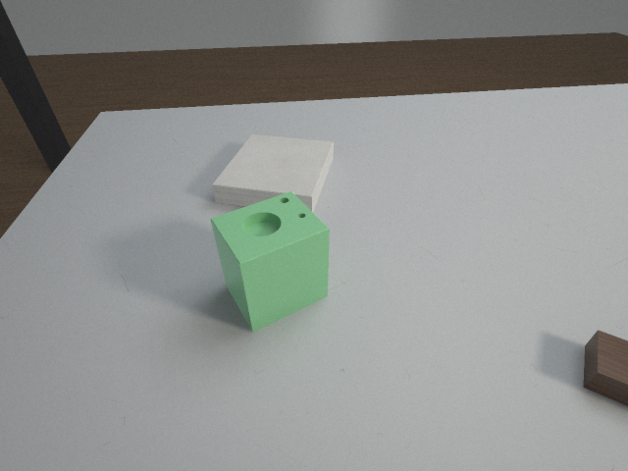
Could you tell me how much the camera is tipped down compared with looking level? approx. 40 deg
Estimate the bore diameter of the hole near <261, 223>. approx. 2.9 cm
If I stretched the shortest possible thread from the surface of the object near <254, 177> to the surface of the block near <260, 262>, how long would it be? approx. 6.8 cm
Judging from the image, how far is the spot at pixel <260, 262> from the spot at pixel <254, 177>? approx. 19.3 cm
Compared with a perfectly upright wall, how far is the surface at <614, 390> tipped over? approx. 0 deg
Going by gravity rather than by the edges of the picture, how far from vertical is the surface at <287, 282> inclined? approx. 0 deg
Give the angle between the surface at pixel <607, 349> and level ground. approx. 0 deg
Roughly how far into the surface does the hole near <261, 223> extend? approx. 1.0 cm
